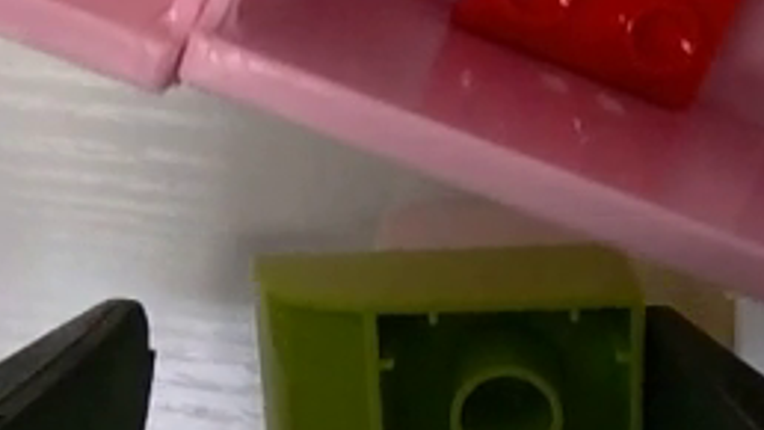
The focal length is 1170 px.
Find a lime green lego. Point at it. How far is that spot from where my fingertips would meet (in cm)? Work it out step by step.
Where the fingertips would meet: pixel (382, 334), depth ≈ 14.9 cm
Lime green lego: pixel (451, 392), depth ≈ 13.5 cm
Ahead = object depth - fingertip depth = 13.5 - 14.9 = -1.4 cm
Right of the fingertips ≈ 0.8 cm
Down from the fingertips ≈ 0.5 cm
Total distance = √(ahead² + right² + down²) = √((-1.4)² + 0.8² + 0.5²) = 1.7 cm
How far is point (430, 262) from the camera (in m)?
0.14
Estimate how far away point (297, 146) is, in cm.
16.9
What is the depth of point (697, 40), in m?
0.14
